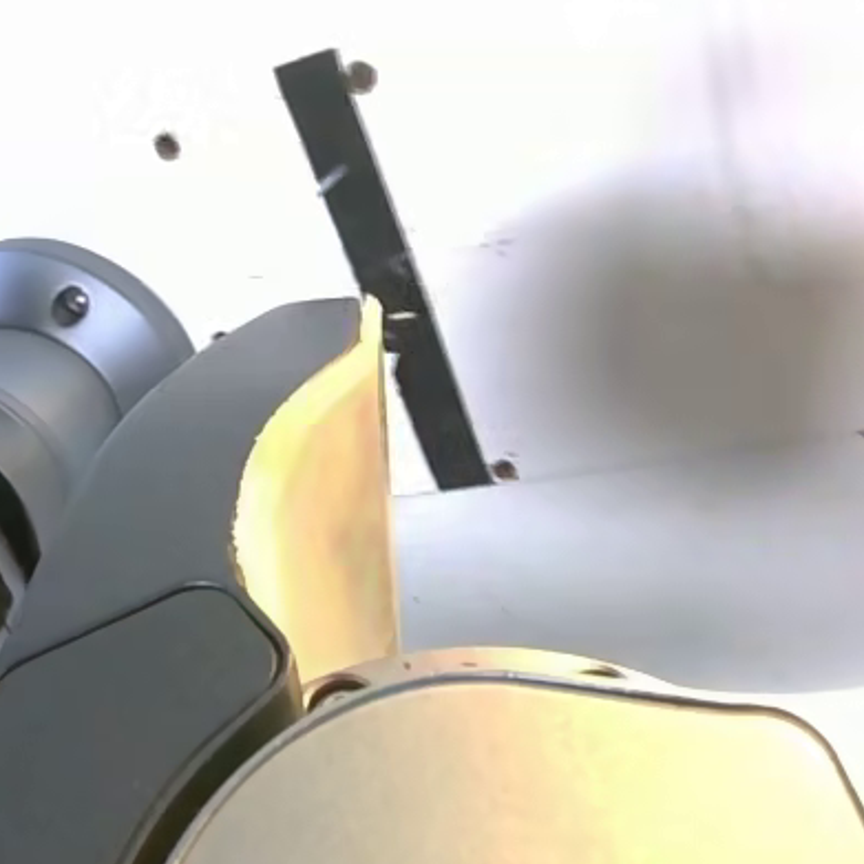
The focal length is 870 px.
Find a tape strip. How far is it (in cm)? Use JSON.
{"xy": [383, 264], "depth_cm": 26.5}
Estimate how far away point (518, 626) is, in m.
0.332
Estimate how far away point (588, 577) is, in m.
0.312
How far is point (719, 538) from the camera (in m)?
0.290
